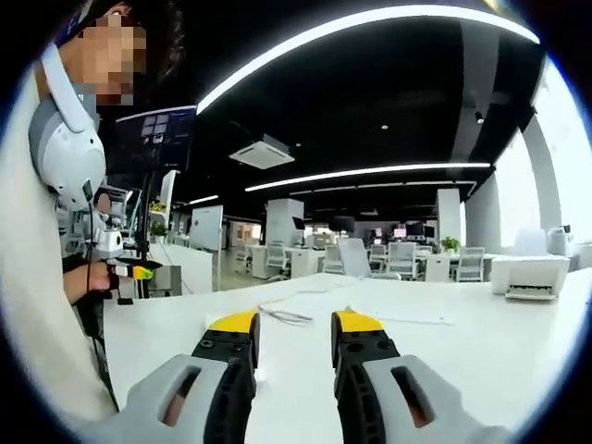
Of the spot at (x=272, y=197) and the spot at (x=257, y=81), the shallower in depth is the spot at (x=257, y=81).
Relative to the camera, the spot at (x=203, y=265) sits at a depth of 1.96 metres.
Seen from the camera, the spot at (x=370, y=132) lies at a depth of 2.84 metres.
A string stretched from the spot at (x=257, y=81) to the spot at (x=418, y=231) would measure 5.11 metres.
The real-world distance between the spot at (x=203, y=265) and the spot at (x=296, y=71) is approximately 2.44 metres.
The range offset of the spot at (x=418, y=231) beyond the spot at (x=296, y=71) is 2.89 metres.
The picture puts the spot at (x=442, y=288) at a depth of 0.68 metres.
